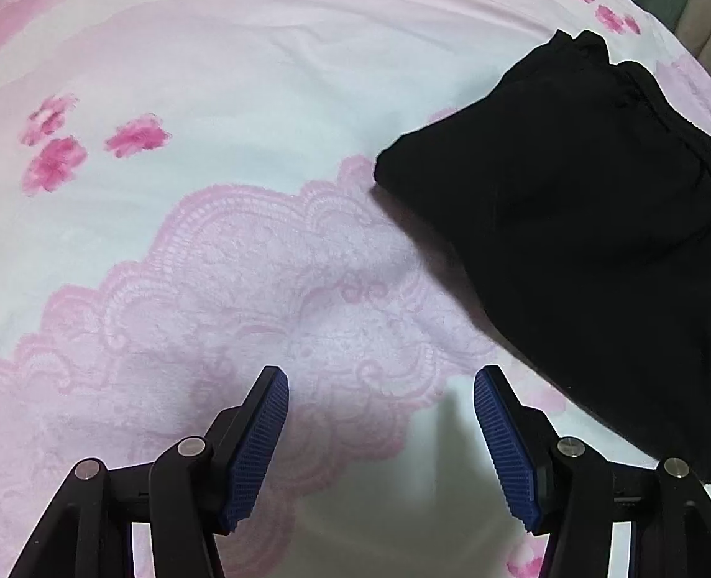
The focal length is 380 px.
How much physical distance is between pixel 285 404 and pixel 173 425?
0.145ft

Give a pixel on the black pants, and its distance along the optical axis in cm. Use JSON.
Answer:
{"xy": [591, 240], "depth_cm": 17.0}

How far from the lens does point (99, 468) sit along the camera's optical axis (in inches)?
2.71

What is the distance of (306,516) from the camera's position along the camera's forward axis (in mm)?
120

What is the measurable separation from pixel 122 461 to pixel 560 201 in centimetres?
23.2

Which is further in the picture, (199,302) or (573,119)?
(573,119)

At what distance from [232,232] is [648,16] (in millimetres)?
648

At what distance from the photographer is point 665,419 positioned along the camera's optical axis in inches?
5.37

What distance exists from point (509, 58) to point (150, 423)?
302mm

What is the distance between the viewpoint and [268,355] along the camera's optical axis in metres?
0.137

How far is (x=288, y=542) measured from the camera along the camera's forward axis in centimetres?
11.5

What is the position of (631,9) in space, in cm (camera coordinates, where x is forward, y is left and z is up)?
(32.3, -38.6, 39.8)

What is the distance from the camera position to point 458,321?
15.7 centimetres

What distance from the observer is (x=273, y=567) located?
11.1cm

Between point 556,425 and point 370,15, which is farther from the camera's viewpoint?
point 370,15

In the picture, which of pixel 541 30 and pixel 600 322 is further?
pixel 541 30

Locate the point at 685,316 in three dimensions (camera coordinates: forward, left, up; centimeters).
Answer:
(15.7, -18.7, -1.8)

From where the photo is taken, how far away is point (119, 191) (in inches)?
5.79
